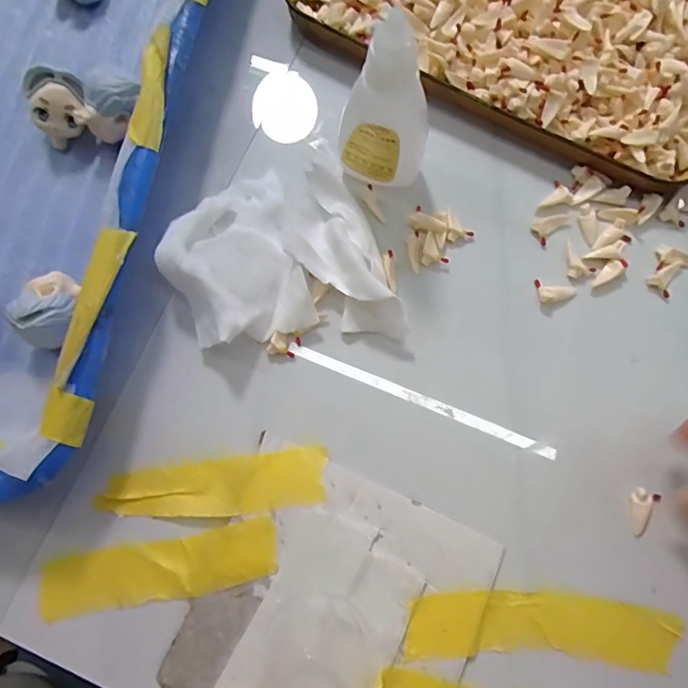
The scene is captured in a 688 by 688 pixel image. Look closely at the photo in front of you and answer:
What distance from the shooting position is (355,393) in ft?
0.58

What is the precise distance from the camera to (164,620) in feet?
0.52

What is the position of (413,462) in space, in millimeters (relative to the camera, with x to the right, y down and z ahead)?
(26, 45, 174)

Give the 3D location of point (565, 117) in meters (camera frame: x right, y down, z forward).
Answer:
(0.091, -0.093, 0.189)

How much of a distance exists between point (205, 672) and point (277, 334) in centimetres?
11.9

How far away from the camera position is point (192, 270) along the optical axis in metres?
0.17

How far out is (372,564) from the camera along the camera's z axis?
16.0cm

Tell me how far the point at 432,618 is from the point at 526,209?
16.3cm

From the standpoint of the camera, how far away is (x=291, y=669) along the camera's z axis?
0.15 metres

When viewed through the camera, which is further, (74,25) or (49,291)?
(74,25)

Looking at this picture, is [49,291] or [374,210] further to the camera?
[374,210]

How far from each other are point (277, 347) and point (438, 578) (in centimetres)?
10.1

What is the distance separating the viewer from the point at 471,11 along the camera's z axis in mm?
201

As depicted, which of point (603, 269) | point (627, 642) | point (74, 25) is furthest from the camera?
point (74, 25)

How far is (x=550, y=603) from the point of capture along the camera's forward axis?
6.31 inches

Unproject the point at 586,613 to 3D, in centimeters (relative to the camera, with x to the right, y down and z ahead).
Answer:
(8.4, 9.3, 15.9)

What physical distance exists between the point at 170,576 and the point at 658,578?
0.17 meters

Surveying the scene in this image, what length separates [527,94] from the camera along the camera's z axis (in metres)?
0.19

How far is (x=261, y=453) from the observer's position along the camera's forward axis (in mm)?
169

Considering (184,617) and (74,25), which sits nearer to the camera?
(184,617)

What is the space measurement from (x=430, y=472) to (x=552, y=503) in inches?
1.78

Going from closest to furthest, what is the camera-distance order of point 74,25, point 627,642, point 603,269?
point 627,642, point 603,269, point 74,25
